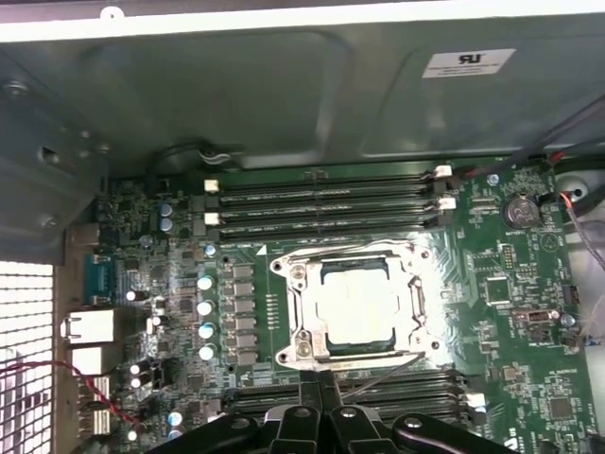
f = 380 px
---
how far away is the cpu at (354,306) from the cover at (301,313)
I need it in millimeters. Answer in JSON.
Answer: {"estimate_mm": 33}
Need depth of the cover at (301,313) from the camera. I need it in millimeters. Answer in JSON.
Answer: {"estimate_mm": 227}
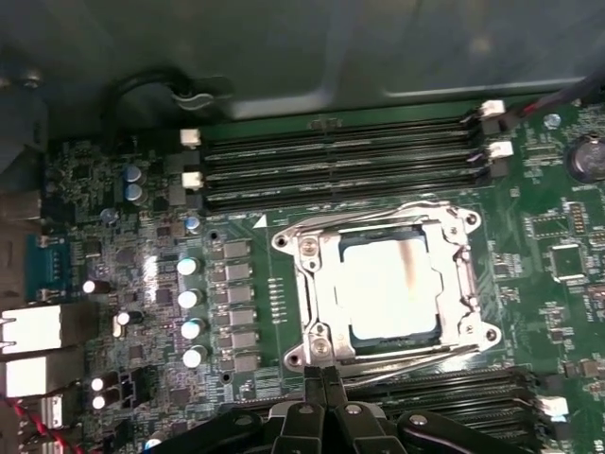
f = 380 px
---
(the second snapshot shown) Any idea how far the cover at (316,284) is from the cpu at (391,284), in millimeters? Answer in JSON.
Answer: {"estimate_mm": 34}
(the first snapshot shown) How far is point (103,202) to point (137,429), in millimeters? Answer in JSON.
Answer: {"estimate_mm": 139}
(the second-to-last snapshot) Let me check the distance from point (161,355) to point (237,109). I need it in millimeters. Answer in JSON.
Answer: {"estimate_mm": 154}
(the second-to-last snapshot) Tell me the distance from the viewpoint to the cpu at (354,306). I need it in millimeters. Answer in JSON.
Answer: {"estimate_mm": 225}
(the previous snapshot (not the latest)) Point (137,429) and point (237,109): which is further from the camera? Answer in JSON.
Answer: {"estimate": "point (137,429)"}
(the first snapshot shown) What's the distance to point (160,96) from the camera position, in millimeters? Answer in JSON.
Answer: {"estimate_mm": 153}
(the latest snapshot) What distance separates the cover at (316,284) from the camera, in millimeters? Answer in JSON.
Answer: {"estimate_mm": 174}
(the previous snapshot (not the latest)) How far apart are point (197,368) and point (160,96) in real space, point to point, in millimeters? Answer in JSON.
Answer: {"estimate_mm": 157}
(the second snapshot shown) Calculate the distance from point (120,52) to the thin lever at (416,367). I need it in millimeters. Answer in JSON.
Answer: {"estimate_mm": 178}
